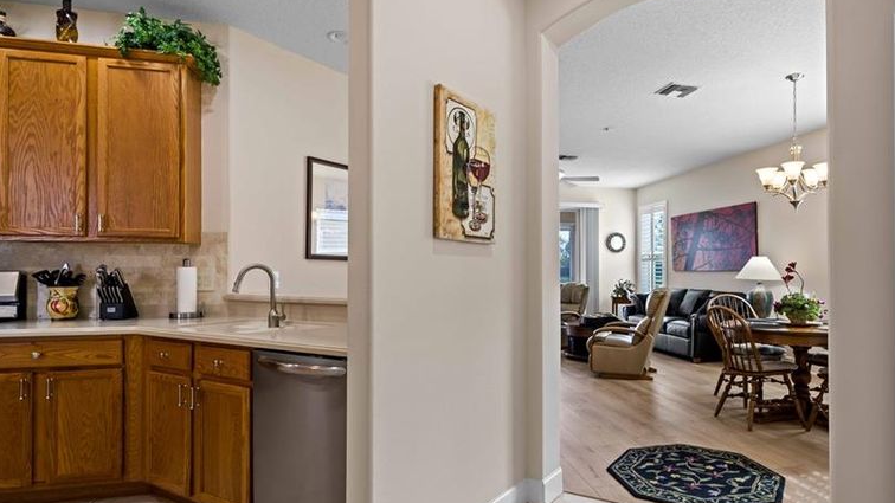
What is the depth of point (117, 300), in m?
3.174
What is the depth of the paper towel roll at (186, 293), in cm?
319.3
